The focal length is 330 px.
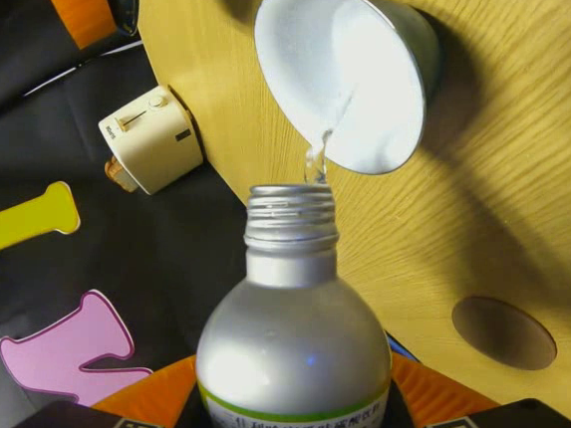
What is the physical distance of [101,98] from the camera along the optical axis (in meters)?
0.57

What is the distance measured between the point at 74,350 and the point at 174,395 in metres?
0.47

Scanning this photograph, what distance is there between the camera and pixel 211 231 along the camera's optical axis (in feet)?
1.85

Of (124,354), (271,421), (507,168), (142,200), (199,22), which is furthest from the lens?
(142,200)

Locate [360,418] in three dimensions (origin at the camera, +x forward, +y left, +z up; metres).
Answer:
(0.070, -0.020, -0.065)

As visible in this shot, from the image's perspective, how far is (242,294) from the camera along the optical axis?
0.09m

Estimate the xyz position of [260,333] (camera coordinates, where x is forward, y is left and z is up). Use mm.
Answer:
(76, 7, -35)

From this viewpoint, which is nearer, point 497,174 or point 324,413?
point 324,413

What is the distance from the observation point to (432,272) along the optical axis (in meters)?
0.24

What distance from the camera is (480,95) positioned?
0.11 metres

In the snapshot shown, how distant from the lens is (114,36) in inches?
22.61

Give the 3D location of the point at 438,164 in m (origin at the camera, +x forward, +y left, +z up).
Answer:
(0.159, -0.085, 0.031)

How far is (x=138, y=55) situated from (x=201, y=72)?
437mm

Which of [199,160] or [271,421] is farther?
[199,160]

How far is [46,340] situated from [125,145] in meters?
0.40

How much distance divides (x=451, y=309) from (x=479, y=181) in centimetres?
17.3

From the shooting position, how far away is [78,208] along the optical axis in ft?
1.71

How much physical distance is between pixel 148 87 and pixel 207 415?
0.72m

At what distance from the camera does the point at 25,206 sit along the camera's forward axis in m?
0.48

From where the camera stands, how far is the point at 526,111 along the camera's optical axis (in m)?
0.09

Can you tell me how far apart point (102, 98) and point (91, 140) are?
0.380 ft

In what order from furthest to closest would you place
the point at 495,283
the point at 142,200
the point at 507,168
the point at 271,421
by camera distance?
the point at 142,200 > the point at 495,283 > the point at 507,168 > the point at 271,421

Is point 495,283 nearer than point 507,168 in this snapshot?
No
